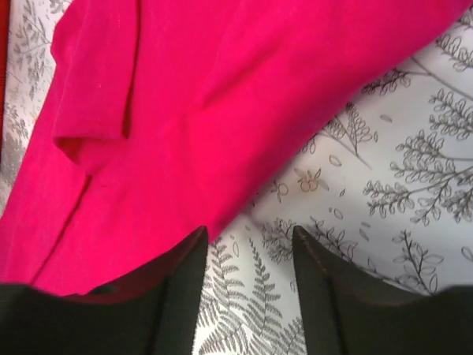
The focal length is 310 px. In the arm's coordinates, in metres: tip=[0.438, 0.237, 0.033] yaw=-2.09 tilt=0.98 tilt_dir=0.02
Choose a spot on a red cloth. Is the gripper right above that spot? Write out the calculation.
Red cloth: pixel (235, 80)
Going straight down, the gripper lands at: (269, 227)
Offset right in the picture ≈ -0.006 m
Offset up in the picture ≈ 0.071 m
Picture right, in the arm's axes = (cos(yaw), sin(yaw)) = (cos(-2.09), sin(-2.09)) = (-0.496, -0.868)
Picture up, in the arm's axes = (-sin(yaw), cos(yaw)) = (0.868, -0.496)
Move = offset right * picture right + offset up * picture up = -0.006 * (-0.496, -0.868) + 0.071 * (0.868, -0.496) = (0.065, -0.030) m
Target = tip + move = (0.438, 0.237) + (0.065, -0.030) = (0.503, 0.207) m
Distance to move = sqrt(0.065^2 + (-0.030)^2) = 0.072 m
Lined up (within 0.02 m)? 0.072 >= 0.02, so no
